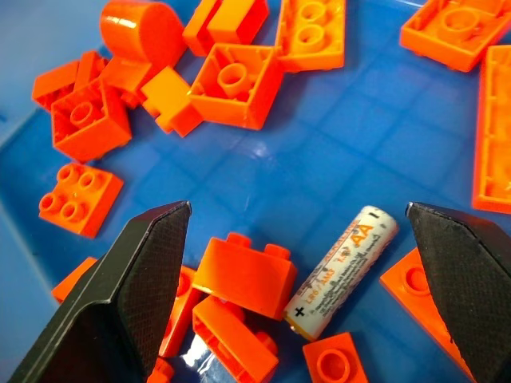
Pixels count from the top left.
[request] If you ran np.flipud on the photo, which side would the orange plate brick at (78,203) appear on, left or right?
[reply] left
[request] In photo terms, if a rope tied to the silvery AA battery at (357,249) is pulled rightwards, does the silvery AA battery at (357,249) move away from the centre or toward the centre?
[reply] away from the centre
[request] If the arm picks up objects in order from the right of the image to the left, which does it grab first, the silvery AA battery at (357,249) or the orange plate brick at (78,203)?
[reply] the silvery AA battery
